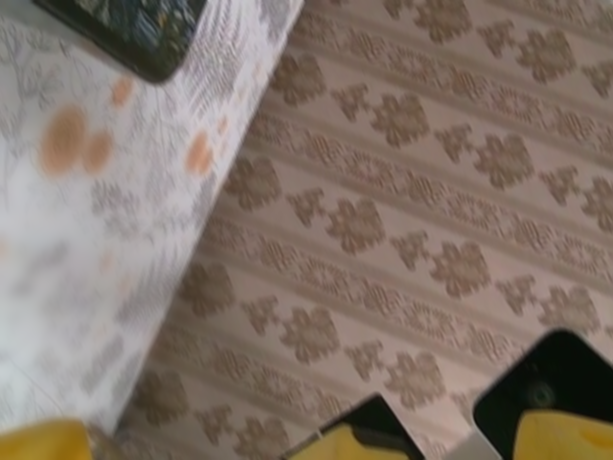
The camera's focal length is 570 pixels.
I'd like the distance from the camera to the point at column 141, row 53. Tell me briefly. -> Around 15.3 cm.
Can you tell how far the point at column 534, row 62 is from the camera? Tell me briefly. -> 70.2 cm, roughly.
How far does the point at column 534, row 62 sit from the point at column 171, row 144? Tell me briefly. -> About 48.3 cm.
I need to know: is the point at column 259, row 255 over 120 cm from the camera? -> no
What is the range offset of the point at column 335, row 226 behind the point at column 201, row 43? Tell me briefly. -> Around 27.4 cm, I think.
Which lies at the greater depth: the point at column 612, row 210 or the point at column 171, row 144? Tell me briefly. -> The point at column 612, row 210 is further.
